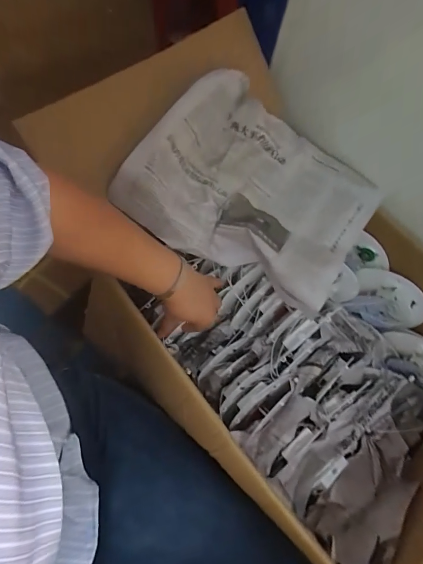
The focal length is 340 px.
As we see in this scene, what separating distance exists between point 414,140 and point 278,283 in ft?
0.948

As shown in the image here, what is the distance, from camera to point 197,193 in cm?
47.4

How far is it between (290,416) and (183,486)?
0.707 ft

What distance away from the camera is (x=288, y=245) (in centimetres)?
48.1

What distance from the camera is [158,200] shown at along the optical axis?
0.430m

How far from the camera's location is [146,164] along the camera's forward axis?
1.374 ft

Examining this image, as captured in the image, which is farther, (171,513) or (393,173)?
(393,173)

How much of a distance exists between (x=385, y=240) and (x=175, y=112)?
355mm

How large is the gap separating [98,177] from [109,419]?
1.234ft

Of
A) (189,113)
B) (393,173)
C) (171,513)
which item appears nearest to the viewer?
(171,513)

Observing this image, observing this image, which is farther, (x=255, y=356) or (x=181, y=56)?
(x=255, y=356)

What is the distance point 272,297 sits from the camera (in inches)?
20.56

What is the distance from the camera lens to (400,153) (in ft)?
1.648

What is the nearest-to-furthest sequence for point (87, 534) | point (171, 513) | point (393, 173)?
point (87, 534)
point (171, 513)
point (393, 173)

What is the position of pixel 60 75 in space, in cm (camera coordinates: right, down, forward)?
(-38.9, -53.3, 87.0)

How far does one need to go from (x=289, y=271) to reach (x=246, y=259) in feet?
0.240

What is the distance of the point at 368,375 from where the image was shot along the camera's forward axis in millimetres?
595

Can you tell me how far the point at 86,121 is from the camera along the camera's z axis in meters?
0.463

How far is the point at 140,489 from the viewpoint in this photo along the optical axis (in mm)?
375

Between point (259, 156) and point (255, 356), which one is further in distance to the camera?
point (255, 356)

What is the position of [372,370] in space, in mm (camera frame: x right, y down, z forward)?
(283, 155, 593)

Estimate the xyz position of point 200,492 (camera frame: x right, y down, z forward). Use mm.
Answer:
(-13, 250, 400)

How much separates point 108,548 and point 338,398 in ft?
1.313
